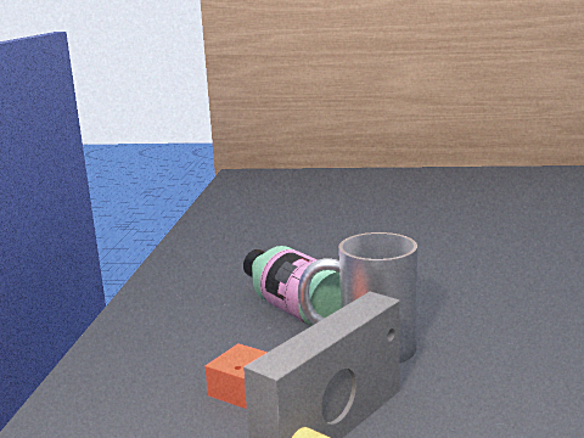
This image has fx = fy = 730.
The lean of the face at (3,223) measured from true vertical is 0 degrees.
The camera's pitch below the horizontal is 19 degrees.
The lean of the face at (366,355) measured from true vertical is 0 degrees.
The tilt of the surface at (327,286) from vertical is 0 degrees.
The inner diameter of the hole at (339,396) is 0.040 m.
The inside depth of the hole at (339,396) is 0.004 m.
